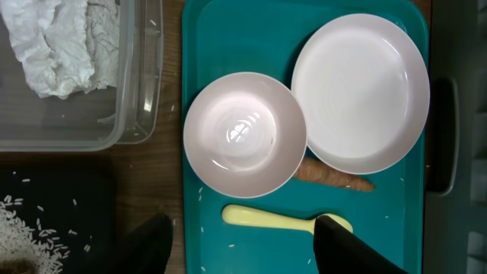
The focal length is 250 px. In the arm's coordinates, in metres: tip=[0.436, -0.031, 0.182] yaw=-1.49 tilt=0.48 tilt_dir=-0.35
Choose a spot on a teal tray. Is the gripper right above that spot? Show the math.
Teal tray: at (246, 35)
Where the gripper would land: (209, 166)
Error right in the image ≈ 0.041 m
Error up in the image ≈ 0.144 m
Image right, in the arm's axes = (cos(yaw), sin(yaw)) = (cos(-1.49), sin(-1.49)) = (0.081, -0.997)
Image up, in the arm's axes = (-sin(yaw), cos(yaw)) = (0.997, 0.081)
Move = error right × image right + error up × image up = 0.041 × (0.081, -0.997) + 0.144 × (0.997, 0.081) = (0.147, -0.029) m
Target = tip + move = (0.436, -0.031) + (0.147, -0.029) = (0.583, -0.060) m
Distance to move = √(0.147² + (-0.029)²) = 0.150 m
Lined up (within 0.02 m)? 0.150 ≥ 0.02, so no
